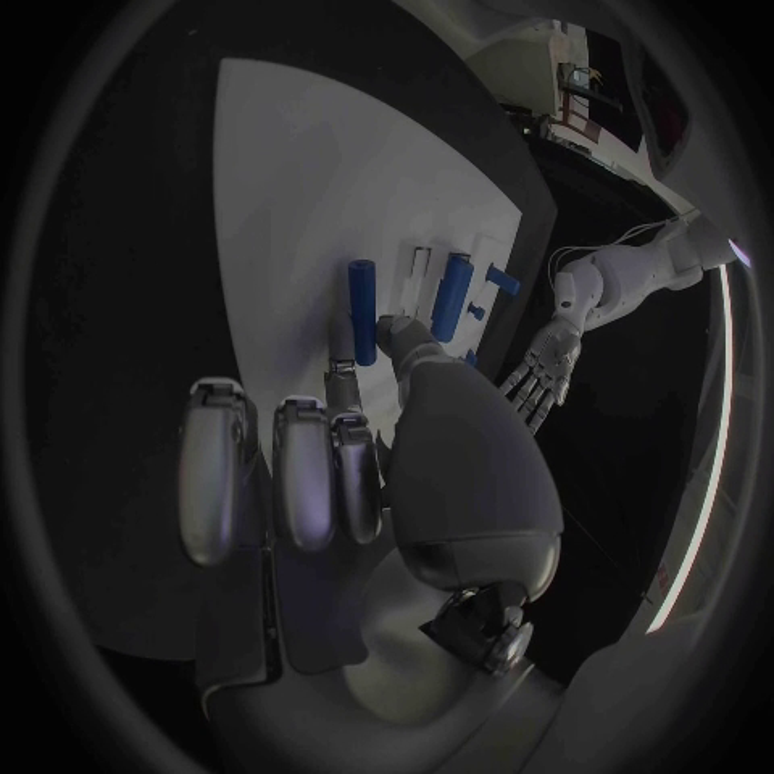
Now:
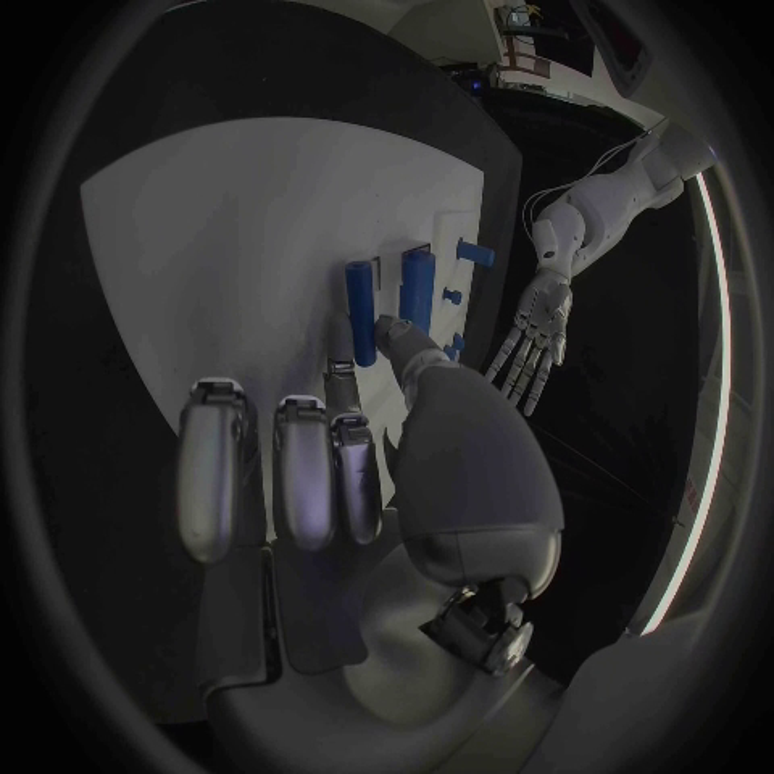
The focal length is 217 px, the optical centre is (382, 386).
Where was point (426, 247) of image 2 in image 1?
[466, 257]
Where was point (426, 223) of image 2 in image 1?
[469, 238]
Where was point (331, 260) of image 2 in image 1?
[393, 237]
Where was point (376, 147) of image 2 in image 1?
[444, 160]
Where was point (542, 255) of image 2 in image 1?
[560, 303]
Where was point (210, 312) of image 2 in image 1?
[295, 232]
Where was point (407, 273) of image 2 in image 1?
[449, 271]
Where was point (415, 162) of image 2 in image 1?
[470, 183]
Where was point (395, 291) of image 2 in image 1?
[436, 284]
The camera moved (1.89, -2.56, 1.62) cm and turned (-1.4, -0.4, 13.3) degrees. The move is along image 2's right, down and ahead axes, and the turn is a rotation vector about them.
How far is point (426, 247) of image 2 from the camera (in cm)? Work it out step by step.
Same point in image 1: (466, 257)
Lens distortion: too large to triangulate
Depth ≈ 15.4 cm
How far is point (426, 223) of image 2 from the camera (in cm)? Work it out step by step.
Same point in image 1: (469, 238)
Lens distortion: too large to triangulate
Depth ≈ 17.5 cm
